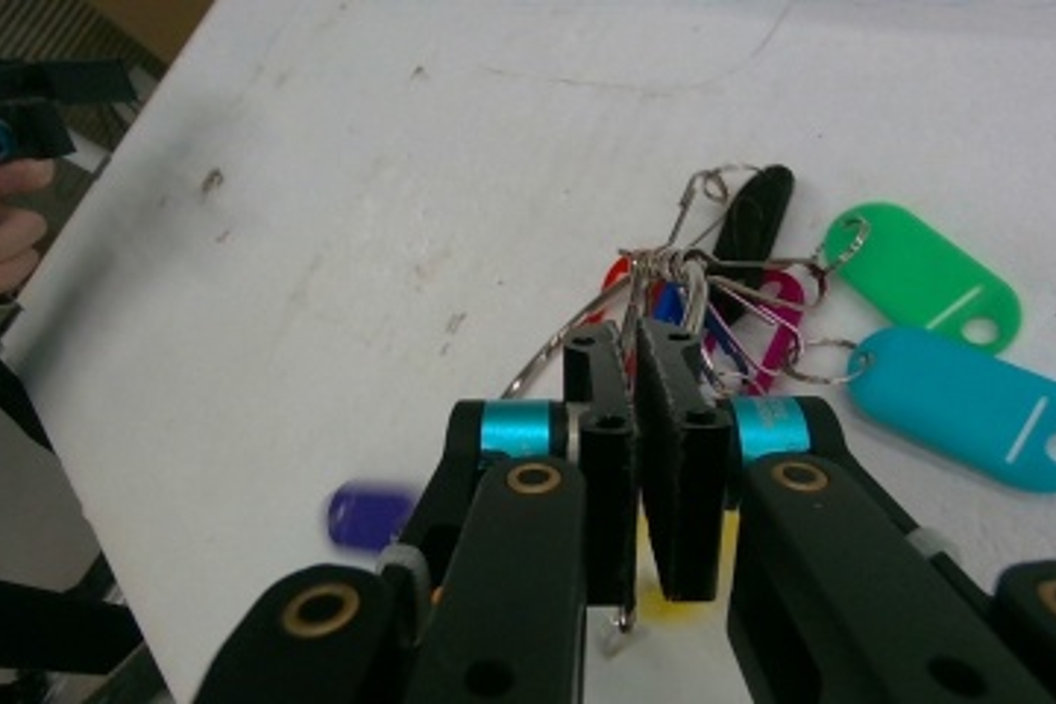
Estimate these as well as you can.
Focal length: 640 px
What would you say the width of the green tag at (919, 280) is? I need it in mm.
21 mm
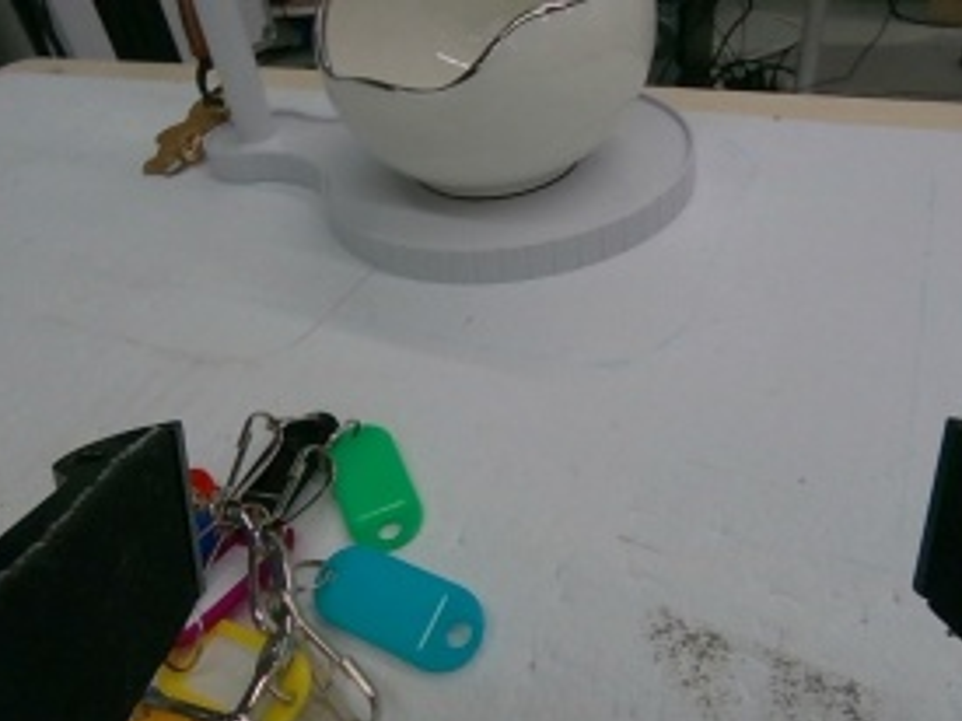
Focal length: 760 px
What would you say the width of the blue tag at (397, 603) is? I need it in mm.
20 mm
